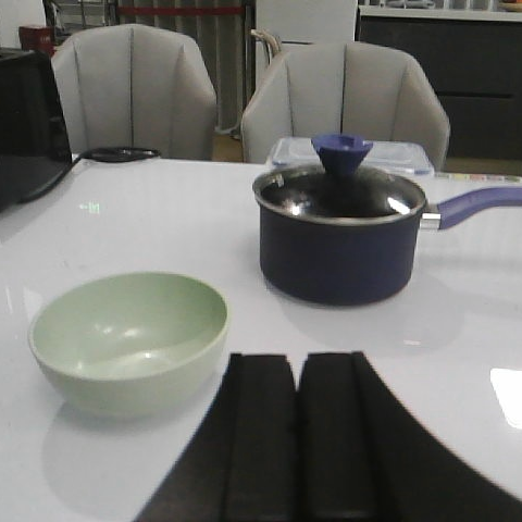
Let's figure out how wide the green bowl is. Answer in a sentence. From the image, the width of the green bowl is estimated at 13.3 cm.
